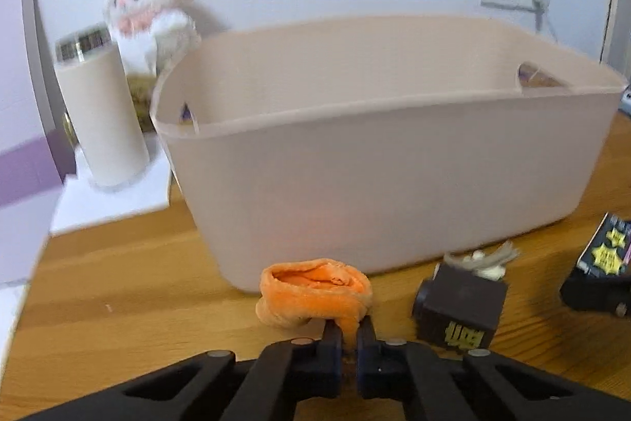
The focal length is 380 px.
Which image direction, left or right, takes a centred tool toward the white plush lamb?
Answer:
left
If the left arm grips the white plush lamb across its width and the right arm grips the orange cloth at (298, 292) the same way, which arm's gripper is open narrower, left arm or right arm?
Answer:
right arm
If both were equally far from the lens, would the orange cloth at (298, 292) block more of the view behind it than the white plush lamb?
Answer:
no
